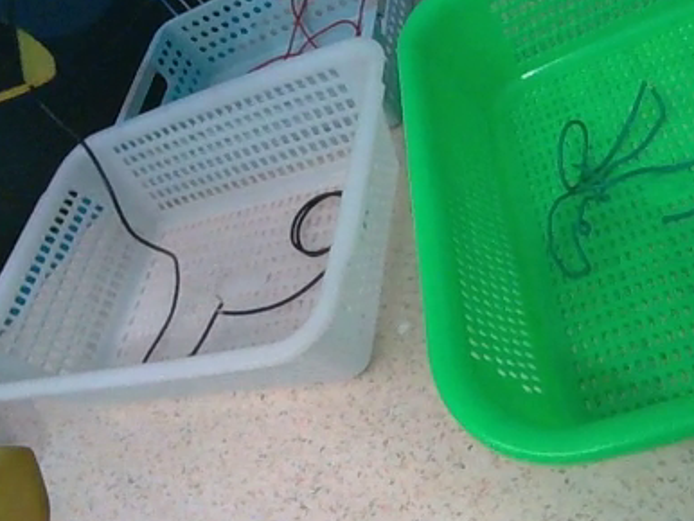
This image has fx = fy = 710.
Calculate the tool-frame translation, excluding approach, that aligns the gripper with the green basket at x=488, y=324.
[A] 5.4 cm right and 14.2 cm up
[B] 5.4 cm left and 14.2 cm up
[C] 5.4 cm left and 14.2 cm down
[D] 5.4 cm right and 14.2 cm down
D
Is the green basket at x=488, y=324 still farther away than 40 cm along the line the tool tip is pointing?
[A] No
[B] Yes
A
